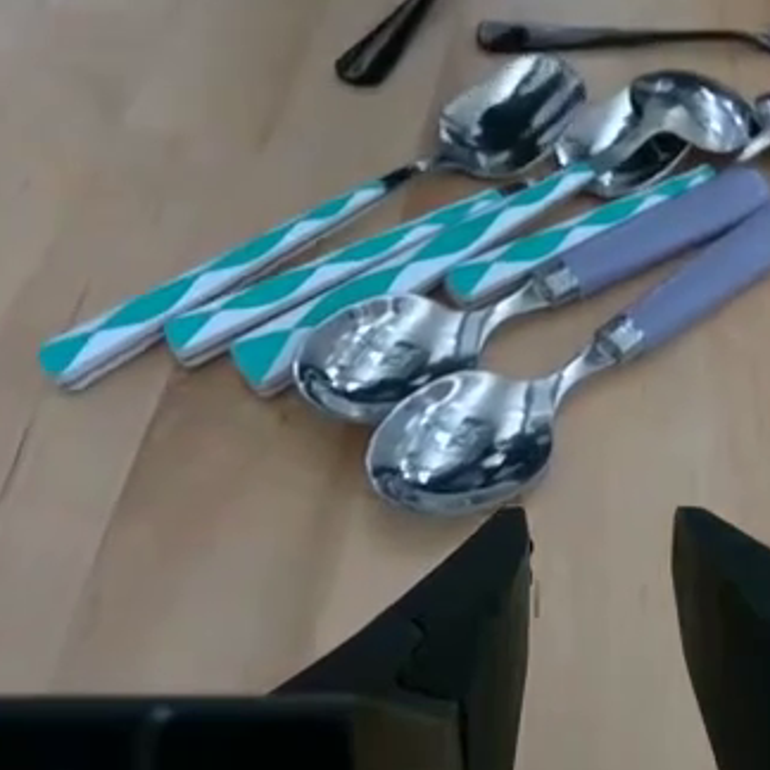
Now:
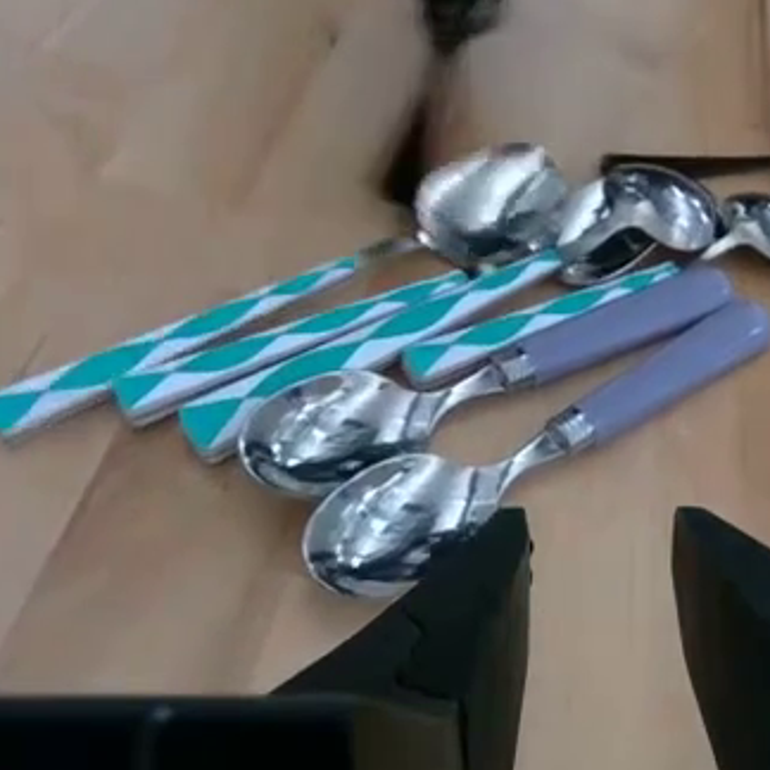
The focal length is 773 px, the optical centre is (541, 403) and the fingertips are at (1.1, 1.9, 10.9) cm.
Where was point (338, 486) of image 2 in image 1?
[396, 405]
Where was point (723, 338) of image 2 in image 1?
[765, 239]
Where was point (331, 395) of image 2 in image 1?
[383, 316]
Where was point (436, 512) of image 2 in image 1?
[495, 424]
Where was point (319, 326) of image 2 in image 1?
[359, 254]
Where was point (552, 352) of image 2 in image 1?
[594, 264]
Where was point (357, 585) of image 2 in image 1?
[428, 498]
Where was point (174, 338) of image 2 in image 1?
[215, 270]
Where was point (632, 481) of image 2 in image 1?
[686, 385]
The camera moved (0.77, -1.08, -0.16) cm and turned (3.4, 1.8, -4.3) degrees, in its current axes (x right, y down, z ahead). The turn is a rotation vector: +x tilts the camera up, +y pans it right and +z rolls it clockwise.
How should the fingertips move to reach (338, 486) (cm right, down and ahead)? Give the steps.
Same point in image 1: (396, 405)
Lens distortion: small
With the camera's turn undone = (396, 405) rotated by (-3.4, -1.8, 4.3) degrees = (369, 439)
Parallax in y = 439 - 486 = -47 px
Pixels from centre = 439 - 403 = 36 px
Depth = (focal length · move down - pixels from centre · move ahead) / parallax = (773 · (-1.08) - 36 · (-0.16)) / (-47) = (-834.84 - (-5.76)) / (-47) = -829.08 / (-47) = 17.6 cm
Right of the camera = (x - centre x) · depth / focal length = (338 - 541) · 17.6 / 773 = -4.6 cm
Down from the camera = (y - centre y) · depth / focal length = (486 - 403) · 17.6 / 773 = 1.9 cm
Offset = (right, down, depth) - fingertips = (-4.6, 1.9, 17.6) - (1.1, 1.9, 10.9) = (-5.7, 0.0, 6.7) cm
Between the fingers? no
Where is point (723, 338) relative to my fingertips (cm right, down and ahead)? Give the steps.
Same point in image 1: (765, 239)
Lens distortion: small
With the camera's turn undone = (765, 239) rotated by (-3.4, -1.8, 4.3) degrees = (747, 304)
Parallax in y = 304 - 338 = -34 px
Pixels from centre = 304 - 403 = -99 px
Depth = (focal length · move down - pixels from centre · move ahead) / parallax = (773 · (-1.08) - (-99) · (-0.16)) / (-34) = (-834.84 - 15.84) / (-34) = -850.68 / (-34) = 25.0 cm
Right of the camera = (x - centre x) · depth / focal length = (723 - 541) · 25.0 / 773 = 5.9 cm
Down from the camera = (y - centre y) · depth / focal length = (338 - 403) · 25.0 / 773 = -2.1 cm
Offset = (right, down, depth) - fingertips = (5.9, -2.1, 25.0) - (1.1, 1.9, 10.9) = (4.8, -4.0, 14.1) cm
Between the fingers? no
